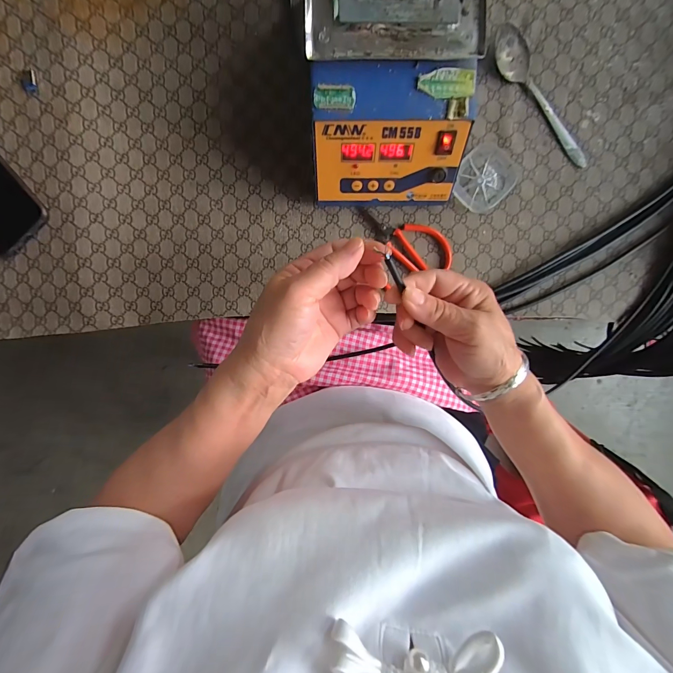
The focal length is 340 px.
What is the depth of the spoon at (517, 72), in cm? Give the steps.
Edges: (503, 24), (577, 167)
Physical span across the line of sight ≈ 16.8 cm
Span in the image = √((577 - 503)² + (167 - 24)²) = 161 px
Depth = focal length · physical span / span in the image = 340 · 16.8 / 161 = 35.5 cm
